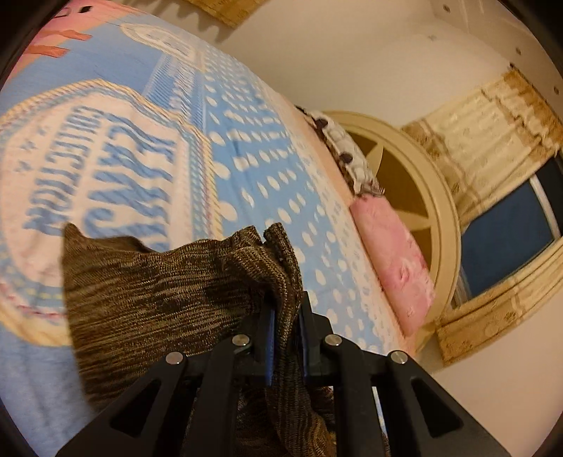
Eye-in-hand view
[request] In terms of distance from the camera, does the pink pillow at pixel (391,260) exceed the round cream headboard at pixel (447,225)? (yes/no)
[reply] No.
[request] What distance is the spot at pixel (423,195) from the camera at? I need it in cm. No need to be exact. Tell me briefly.
[reply] Close to 112 cm.
[request] For the spot at pixel (286,316) and the spot at pixel (413,230), whose distance to the camera is larger? Tell me briefly.
[reply] That's the spot at pixel (413,230).
[request] please estimate depth for the spot at pixel (141,162)
I need it in cm. No need to be exact. Tell me briefly.
[reply] 19 cm or so.
